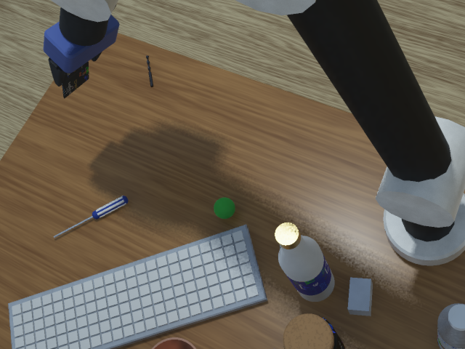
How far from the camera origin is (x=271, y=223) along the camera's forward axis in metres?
1.12

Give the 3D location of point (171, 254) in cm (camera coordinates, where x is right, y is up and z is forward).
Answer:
(-10.1, -13.1, 112.5)

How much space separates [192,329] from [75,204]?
32.8 centimetres

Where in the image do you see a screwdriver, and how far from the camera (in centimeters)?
(102, 211), 119.5 centimeters

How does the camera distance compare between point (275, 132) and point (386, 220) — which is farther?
point (275, 132)

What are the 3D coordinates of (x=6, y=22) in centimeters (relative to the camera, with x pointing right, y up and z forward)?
(-76.8, 51.6, 233.1)

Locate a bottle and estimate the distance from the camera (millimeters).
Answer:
(304, 263), 907 millimeters

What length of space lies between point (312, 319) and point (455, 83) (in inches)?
43.62

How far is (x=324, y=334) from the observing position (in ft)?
2.92

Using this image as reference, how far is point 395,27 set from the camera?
192.0 centimetres

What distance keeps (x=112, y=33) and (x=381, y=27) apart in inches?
18.38

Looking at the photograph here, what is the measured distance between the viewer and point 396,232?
1.02 metres

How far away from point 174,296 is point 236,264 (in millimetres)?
113

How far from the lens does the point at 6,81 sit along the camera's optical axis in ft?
7.29

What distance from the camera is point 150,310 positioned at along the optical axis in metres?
1.09

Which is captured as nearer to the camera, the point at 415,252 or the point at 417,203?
the point at 417,203

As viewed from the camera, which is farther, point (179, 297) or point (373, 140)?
point (179, 297)

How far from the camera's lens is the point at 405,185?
0.82m

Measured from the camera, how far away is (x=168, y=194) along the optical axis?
119.2 cm
